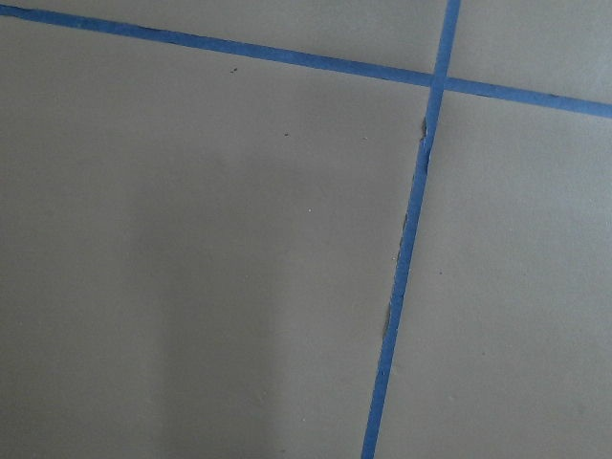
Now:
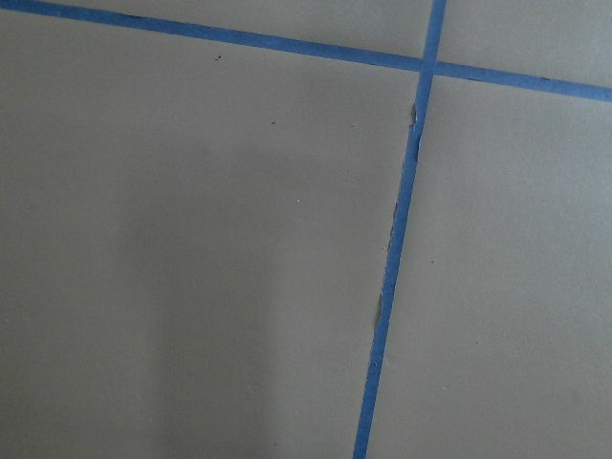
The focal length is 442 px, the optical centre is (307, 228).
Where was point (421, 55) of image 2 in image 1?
[431, 71]
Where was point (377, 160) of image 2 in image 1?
[387, 172]
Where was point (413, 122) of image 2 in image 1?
[423, 136]
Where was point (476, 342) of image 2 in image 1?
[483, 353]
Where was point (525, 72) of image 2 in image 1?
[533, 88]
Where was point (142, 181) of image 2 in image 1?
[157, 189]
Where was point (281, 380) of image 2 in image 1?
[290, 387]
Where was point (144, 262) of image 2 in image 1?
[158, 268]
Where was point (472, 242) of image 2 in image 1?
[480, 254]
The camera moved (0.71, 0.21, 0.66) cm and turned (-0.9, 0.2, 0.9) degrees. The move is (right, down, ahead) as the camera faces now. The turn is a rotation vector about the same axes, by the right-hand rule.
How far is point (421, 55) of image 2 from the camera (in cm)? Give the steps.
Same point in image 1: (431, 71)
Lens distortion: small
Corrected for the turn = (431, 71) rotated by (0.9, -0.2, -0.9) degrees = (428, 61)
Disparity in x = 428 − 421 = 7 px, too small to triangulate
Depth ≈ 33.4 cm
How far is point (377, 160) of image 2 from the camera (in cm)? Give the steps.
Same point in image 1: (387, 172)
Lens distortion: small
Corrected for the turn = (387, 172) rotated by (0.9, -0.2, -0.9) degrees = (385, 164)
Disparity in x = 385 − 377 = 8 px, too small to triangulate
Depth ≈ 33.9 cm
